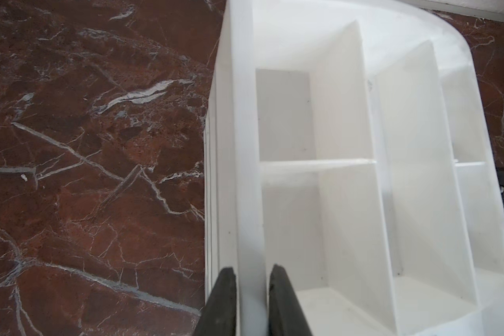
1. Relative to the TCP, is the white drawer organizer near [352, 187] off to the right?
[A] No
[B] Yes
[B] Yes
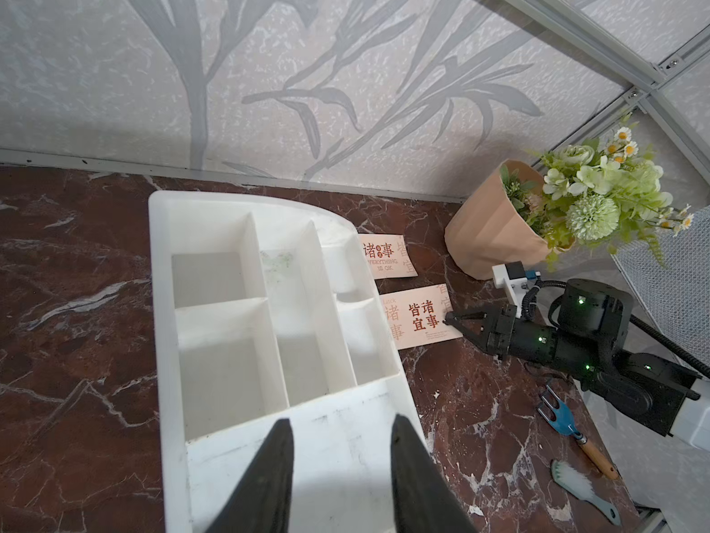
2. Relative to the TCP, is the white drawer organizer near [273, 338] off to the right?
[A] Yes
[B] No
[B] No
